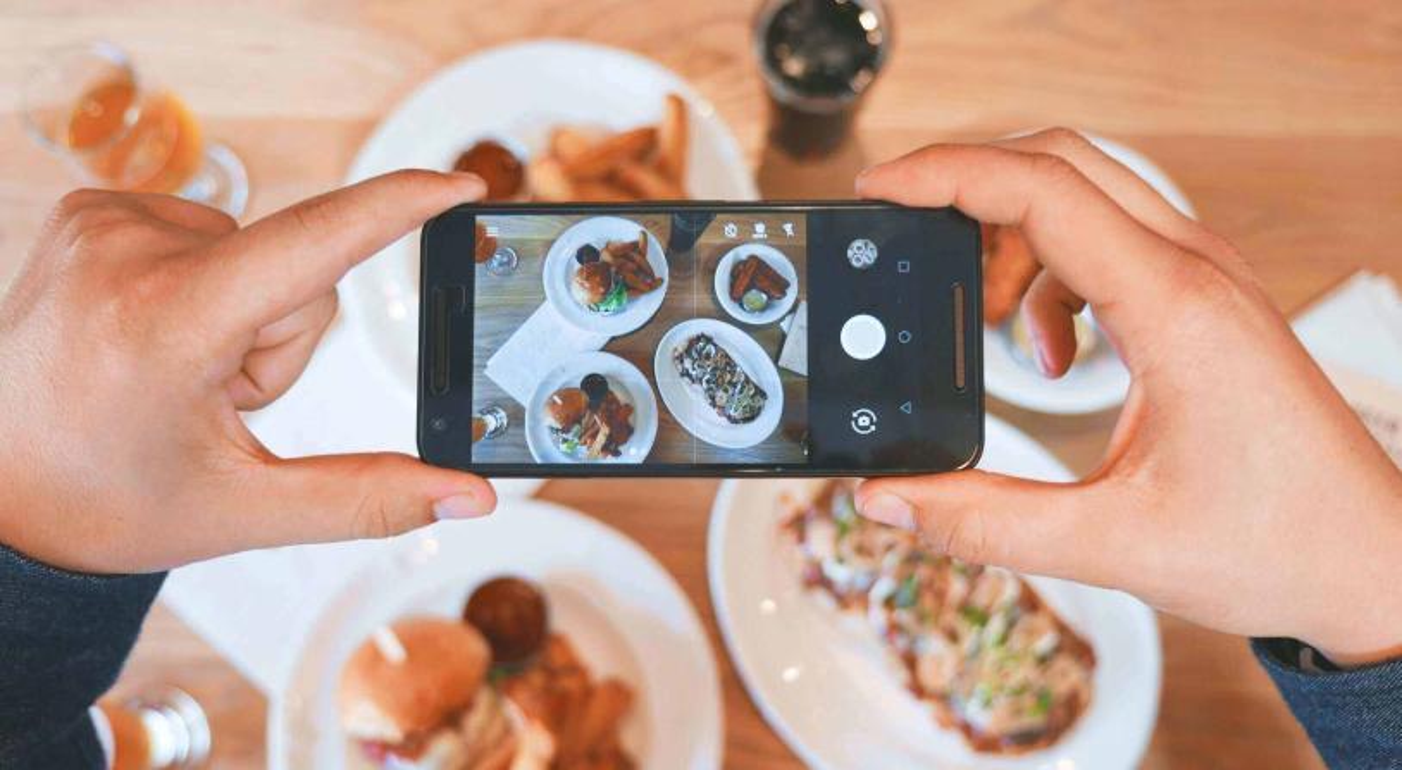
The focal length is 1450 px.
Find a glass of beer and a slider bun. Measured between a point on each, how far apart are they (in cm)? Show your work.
Glass of beer: pixel (126, 130), depth ≈ 85.8 cm
Slider bun: pixel (412, 679), depth ≈ 82.3 cm
Gap across the image ≈ 36.4 cm
Depth gap = 85.8 − 82.3 = 3.5 cm
Straight-line distance = √(gap across the image² + depth gap²) = √(36.4² + 3.5²) = 36.6 cm
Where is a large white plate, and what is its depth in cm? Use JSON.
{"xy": [524, 123], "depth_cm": 89.3}
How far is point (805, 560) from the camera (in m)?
0.878
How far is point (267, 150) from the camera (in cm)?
89.2
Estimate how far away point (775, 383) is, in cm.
67.2
